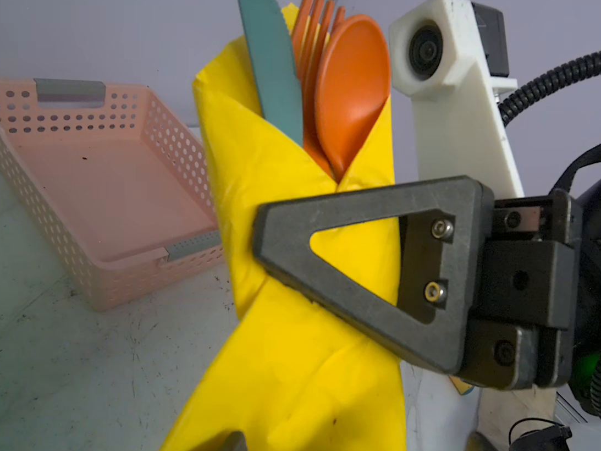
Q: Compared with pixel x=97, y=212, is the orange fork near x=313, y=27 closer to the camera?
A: Yes
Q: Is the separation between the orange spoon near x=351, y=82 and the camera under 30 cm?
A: Yes
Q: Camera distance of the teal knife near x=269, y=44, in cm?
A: 11.4 cm
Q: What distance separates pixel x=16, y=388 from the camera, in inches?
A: 14.2 in
